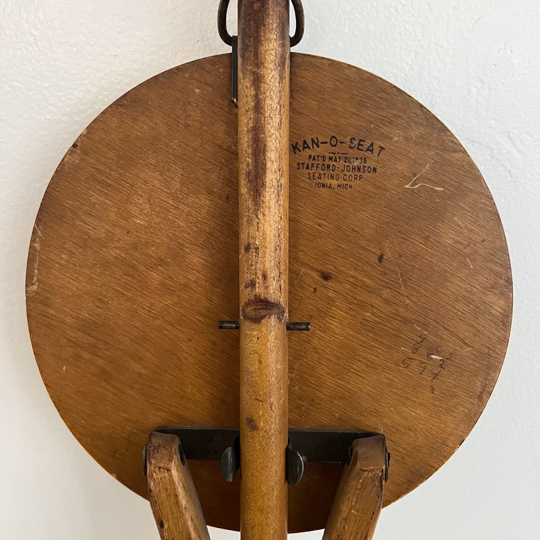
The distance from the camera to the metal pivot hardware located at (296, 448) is 37.2 centimeters.
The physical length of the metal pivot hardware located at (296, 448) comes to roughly 11.4 centimeters.
